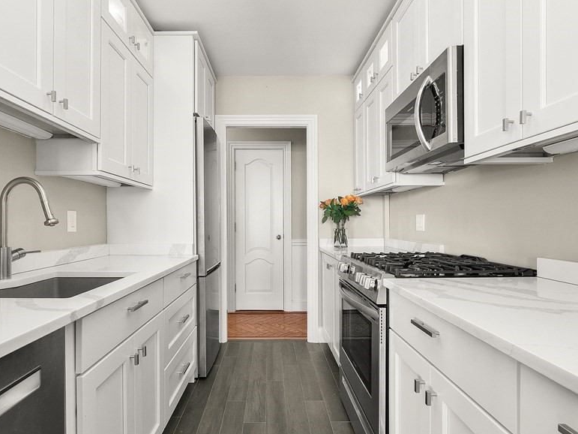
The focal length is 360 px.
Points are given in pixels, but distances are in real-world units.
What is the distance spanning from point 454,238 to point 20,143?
2.36 meters

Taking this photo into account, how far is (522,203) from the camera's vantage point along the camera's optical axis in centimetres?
165

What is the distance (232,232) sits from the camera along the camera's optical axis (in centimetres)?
444

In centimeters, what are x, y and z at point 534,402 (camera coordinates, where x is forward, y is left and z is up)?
(69, -45, -34)

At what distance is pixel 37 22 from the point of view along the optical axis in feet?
4.22

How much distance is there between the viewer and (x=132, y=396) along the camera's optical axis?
133cm

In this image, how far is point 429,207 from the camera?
2571 mm

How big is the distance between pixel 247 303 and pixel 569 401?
4.11 metres

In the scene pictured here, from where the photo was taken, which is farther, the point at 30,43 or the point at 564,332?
the point at 30,43

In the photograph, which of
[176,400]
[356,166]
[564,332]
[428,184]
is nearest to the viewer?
[564,332]

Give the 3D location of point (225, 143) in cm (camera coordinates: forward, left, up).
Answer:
(344, 61, 70)

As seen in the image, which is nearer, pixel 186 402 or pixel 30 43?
pixel 30 43

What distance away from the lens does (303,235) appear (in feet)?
14.8

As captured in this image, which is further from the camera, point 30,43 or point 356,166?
point 356,166

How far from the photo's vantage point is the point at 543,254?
1527 millimetres

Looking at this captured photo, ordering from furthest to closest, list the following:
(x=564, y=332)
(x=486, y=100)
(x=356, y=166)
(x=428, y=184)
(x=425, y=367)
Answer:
(x=356, y=166) > (x=428, y=184) > (x=486, y=100) > (x=425, y=367) > (x=564, y=332)

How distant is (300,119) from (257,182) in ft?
4.11

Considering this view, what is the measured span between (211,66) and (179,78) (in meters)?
0.78

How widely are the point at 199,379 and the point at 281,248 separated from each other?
2.23 meters

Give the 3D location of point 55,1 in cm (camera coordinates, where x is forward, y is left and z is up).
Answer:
(141, 93, 85)

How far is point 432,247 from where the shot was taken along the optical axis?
249 centimetres

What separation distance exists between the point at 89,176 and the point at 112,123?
32 centimetres

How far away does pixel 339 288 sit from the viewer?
2.30 m
